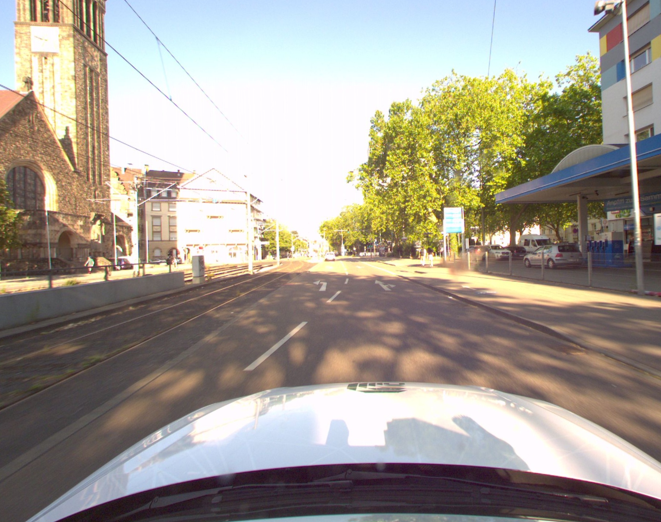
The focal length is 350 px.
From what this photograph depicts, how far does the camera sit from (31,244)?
41003 millimetres

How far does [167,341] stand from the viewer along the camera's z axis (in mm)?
6224

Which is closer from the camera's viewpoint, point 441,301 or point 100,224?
point 441,301

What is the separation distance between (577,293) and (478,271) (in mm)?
8427

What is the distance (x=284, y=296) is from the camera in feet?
37.9

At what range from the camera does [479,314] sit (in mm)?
7846

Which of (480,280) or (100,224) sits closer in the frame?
(480,280)

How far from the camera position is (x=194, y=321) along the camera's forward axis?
7.90 meters

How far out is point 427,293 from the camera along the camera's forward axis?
11781mm

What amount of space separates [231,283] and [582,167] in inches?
656

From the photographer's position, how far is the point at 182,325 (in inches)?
300

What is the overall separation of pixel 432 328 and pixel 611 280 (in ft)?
29.4

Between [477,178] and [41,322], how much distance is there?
158 ft

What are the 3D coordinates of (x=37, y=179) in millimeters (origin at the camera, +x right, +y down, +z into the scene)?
(-33894, -9525, 45676)

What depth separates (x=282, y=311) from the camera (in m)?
8.84

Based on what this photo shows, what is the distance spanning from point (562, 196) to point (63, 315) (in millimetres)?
24842

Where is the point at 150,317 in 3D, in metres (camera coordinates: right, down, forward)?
(-4.00, 1.26, 8.65)

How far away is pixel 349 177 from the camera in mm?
41330

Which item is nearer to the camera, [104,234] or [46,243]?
[46,243]

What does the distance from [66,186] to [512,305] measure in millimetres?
57055

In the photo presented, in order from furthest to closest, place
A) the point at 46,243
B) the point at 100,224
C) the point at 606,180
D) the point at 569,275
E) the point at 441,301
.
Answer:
the point at 100,224
the point at 46,243
the point at 606,180
the point at 569,275
the point at 441,301

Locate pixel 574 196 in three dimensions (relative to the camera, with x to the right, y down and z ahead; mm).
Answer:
(16145, -4167, 21453)

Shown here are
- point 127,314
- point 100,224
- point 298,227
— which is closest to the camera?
point 127,314
